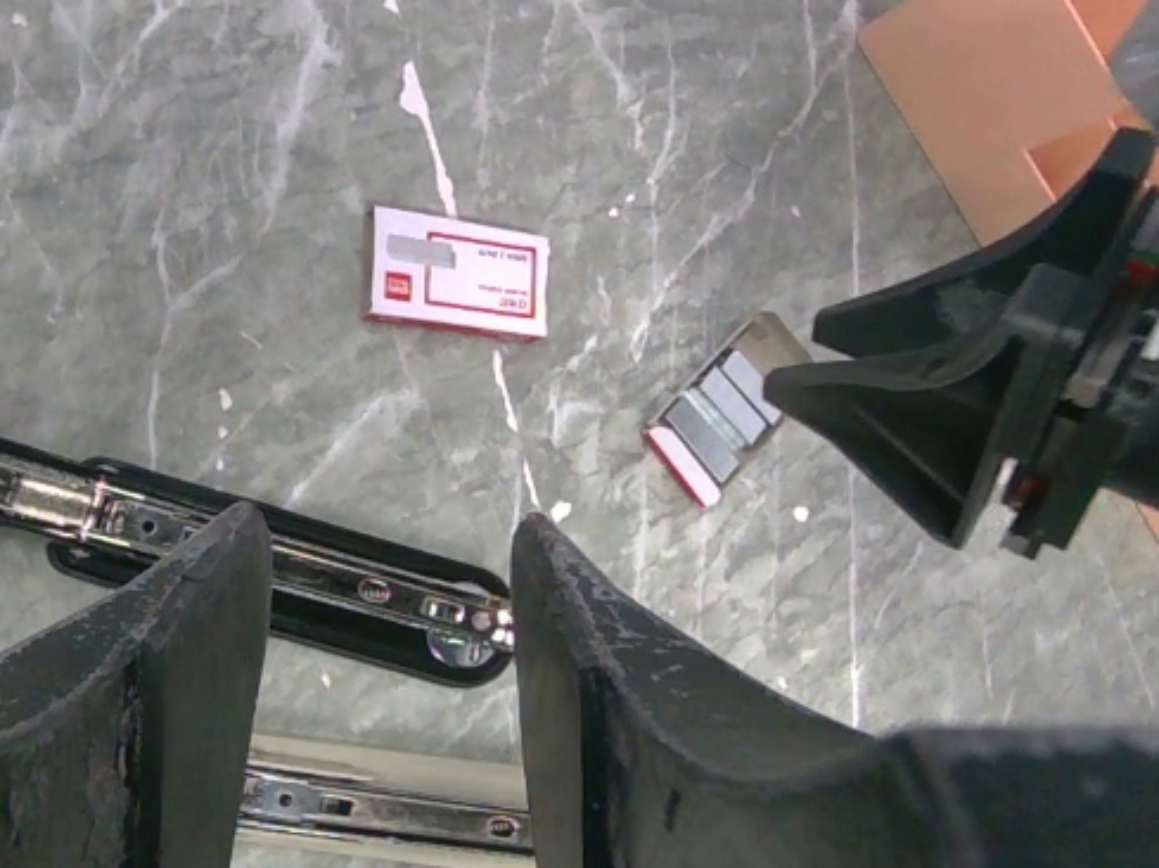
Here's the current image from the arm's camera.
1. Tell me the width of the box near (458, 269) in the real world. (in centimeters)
approx. 3.9 cm
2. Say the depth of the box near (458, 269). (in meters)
approx. 0.365 m
